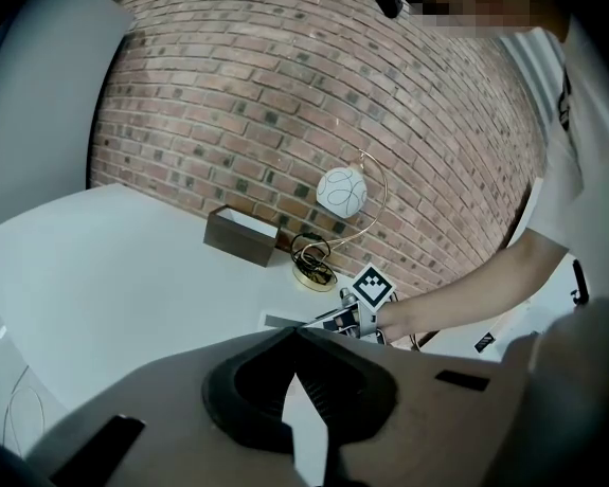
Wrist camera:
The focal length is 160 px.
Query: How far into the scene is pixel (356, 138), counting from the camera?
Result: about 45.6 centimeters
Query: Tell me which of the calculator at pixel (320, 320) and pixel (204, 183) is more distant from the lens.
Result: pixel (204, 183)
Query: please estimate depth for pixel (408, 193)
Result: about 53.8 centimeters
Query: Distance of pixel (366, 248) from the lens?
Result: about 62.6 centimeters
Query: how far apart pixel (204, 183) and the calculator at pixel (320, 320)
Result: about 55.2 centimeters
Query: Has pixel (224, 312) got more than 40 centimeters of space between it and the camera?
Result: no
